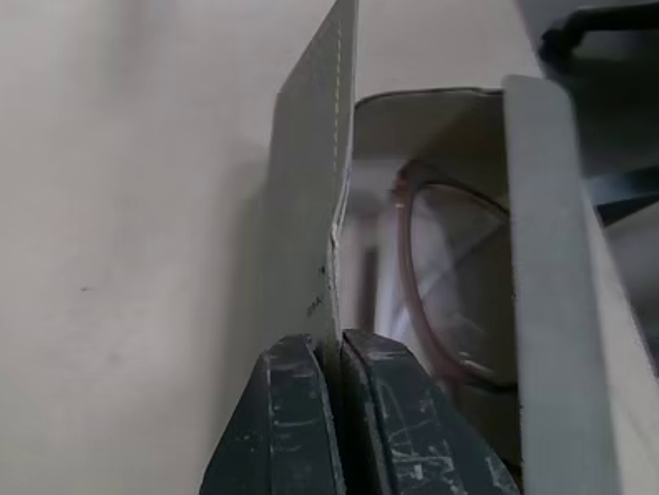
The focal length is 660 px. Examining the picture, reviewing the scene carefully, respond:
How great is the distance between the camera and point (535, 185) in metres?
0.152

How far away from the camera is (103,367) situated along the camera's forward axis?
164mm

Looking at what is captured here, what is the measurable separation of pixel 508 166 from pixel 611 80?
91.5 centimetres

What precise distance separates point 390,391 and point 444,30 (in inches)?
6.73

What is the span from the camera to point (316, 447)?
6.8 centimetres

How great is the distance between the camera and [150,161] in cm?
19.4

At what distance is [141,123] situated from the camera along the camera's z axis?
0.201 meters

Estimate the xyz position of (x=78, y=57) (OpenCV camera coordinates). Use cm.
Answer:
(-8.3, -6.4, 21.4)

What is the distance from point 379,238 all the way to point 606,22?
0.930m

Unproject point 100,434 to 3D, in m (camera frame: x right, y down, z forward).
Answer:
(-0.056, 0.046, 0.155)

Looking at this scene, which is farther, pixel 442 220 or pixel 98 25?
pixel 98 25

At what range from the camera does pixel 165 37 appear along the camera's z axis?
22.0cm

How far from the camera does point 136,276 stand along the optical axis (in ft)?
0.580

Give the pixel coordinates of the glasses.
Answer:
(453, 268)

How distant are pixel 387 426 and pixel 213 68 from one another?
168 mm

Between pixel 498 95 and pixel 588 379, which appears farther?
pixel 498 95

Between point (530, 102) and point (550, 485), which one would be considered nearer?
point (550, 485)

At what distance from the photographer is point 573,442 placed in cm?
11.9
